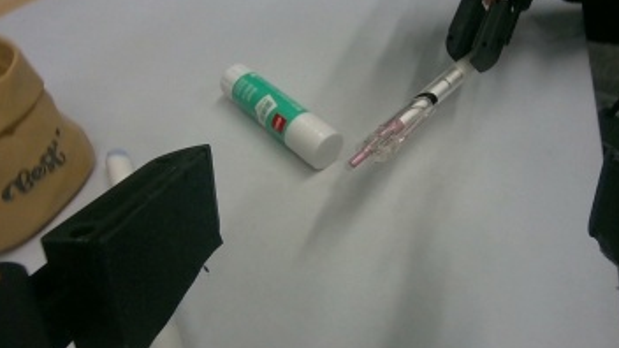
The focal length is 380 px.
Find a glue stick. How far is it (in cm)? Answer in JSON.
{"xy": [296, 127], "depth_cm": 22.6}
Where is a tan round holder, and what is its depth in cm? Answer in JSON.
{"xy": [44, 159], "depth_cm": 18.8}
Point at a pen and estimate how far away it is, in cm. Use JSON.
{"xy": [382, 145], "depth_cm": 18.5}
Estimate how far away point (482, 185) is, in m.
0.232
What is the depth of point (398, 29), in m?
0.347
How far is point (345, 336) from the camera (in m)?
0.171
